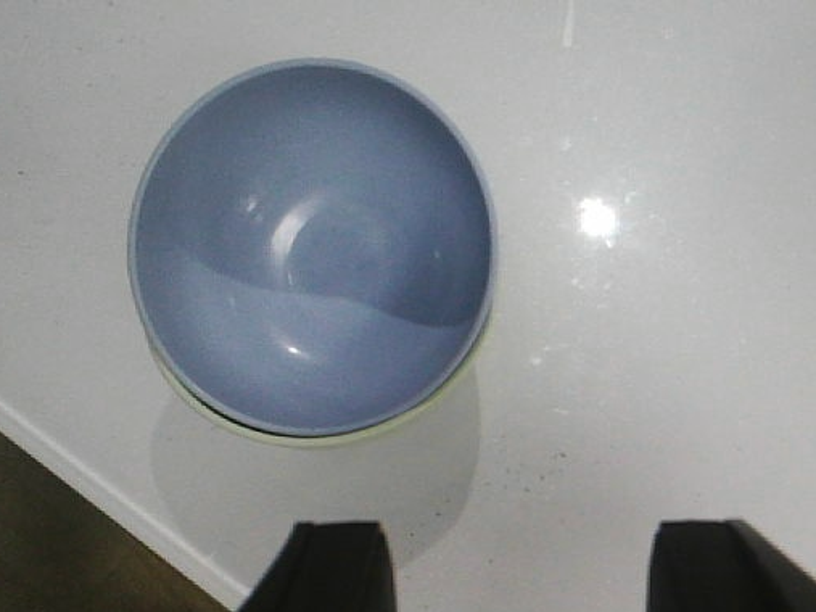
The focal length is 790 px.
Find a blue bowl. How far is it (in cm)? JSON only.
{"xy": [311, 240], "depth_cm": 35.0}
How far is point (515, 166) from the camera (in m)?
0.391
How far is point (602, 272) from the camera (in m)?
0.369
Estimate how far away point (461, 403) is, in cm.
34.6
